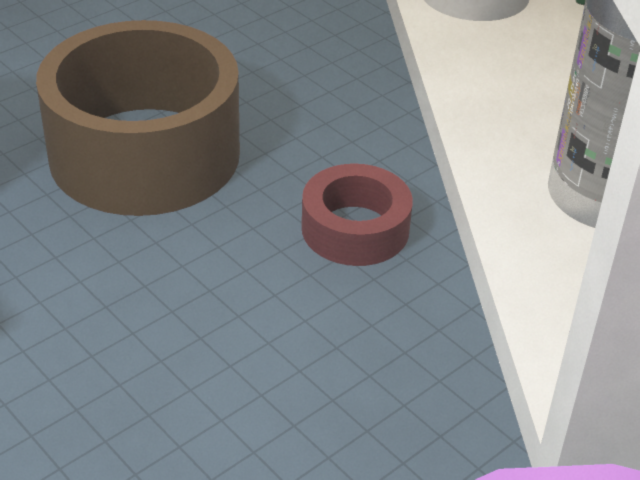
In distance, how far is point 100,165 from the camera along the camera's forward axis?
52.8 centimetres

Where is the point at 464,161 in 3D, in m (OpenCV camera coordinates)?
(0.069, -0.037, 0.557)

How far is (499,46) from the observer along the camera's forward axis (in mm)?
633

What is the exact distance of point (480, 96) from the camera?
59.7cm

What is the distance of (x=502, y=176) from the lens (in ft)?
1.80

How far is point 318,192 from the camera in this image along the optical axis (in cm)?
53.3

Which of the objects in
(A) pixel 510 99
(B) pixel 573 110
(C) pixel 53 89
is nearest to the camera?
(B) pixel 573 110

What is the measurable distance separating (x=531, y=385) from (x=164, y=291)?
0.536 feet

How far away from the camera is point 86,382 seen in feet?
1.54

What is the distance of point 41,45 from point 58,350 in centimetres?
23.3

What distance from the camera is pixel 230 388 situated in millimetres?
469

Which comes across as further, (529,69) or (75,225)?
(529,69)

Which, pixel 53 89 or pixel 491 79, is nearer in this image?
pixel 53 89

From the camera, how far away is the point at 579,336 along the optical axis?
1.245 ft

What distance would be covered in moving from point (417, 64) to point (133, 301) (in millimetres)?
211

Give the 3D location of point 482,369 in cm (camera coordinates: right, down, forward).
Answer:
(6.7, 5.3, 48.1)

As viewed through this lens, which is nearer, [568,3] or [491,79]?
[491,79]

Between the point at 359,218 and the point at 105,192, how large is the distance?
4.66 inches

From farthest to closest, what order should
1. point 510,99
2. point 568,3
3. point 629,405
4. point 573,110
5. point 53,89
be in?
point 568,3 → point 510,99 → point 53,89 → point 573,110 → point 629,405

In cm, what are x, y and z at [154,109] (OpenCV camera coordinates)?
(-8.6, -6.8, 60.8)

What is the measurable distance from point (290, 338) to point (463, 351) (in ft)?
0.24

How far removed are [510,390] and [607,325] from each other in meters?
0.11

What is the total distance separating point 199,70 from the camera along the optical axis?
58.0 cm
